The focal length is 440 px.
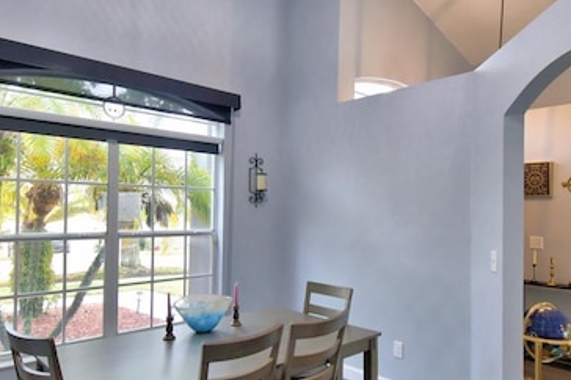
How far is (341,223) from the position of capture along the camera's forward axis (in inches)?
152

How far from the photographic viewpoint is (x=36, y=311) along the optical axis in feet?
10.2

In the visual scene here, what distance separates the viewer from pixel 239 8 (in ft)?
13.6

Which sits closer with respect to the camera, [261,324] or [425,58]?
[261,324]

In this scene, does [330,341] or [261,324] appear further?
[261,324]

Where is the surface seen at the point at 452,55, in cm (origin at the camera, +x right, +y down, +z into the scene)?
(206, -163, 536)

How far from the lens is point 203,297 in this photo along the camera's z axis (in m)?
2.42

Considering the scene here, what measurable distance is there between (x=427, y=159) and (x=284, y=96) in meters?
1.75

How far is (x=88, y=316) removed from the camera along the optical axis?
3.33 m

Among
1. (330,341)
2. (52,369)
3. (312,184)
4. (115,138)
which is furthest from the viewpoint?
(312,184)

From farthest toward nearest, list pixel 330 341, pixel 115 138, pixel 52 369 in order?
pixel 115 138 > pixel 330 341 > pixel 52 369

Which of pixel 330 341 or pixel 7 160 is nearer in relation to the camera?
pixel 330 341

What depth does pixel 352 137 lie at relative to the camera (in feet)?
12.5

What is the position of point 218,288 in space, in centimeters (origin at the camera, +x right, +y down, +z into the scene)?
(-59, 89, 401)

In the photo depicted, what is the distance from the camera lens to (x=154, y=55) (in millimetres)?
3598

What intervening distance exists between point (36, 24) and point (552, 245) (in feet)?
15.4

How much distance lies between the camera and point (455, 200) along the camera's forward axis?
305 centimetres

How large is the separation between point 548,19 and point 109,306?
343 cm

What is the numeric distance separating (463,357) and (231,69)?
9.97 ft

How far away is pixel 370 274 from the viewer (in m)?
3.62

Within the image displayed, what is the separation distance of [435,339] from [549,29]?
215 centimetres

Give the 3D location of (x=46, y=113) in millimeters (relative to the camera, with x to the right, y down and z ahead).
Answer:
(-1596, -506, 3084)

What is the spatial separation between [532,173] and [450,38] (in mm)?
1962
